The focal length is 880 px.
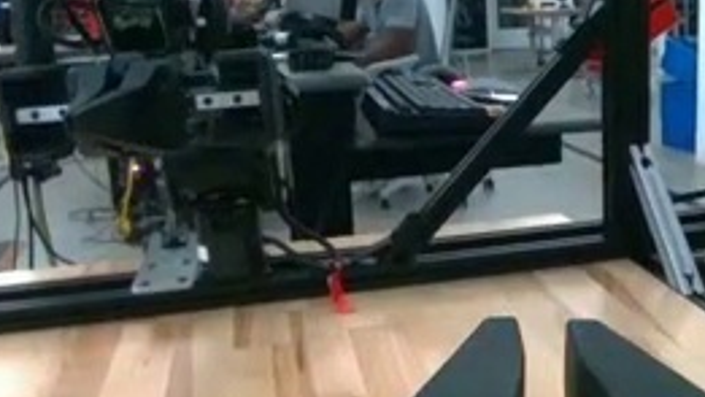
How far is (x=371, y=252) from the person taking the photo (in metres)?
0.631

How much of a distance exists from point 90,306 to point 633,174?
0.409 metres

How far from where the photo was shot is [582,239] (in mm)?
642

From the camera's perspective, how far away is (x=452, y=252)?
638 mm

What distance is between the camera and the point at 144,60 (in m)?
0.541

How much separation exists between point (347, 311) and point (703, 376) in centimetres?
22.4

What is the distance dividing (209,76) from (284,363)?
18.3 centimetres

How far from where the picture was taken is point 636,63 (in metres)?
0.689

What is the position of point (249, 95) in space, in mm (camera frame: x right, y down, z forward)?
(-62, -65, 565)

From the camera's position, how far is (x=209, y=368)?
51.3 centimetres

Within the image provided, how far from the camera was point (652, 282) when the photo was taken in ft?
1.840

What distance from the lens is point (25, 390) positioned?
0.512 meters

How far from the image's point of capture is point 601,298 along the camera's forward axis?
544 millimetres

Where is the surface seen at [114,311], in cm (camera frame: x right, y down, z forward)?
(-15.5, 7.6, 60.5)

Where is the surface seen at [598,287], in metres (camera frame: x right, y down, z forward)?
(0.163, 0.059, 0.562)
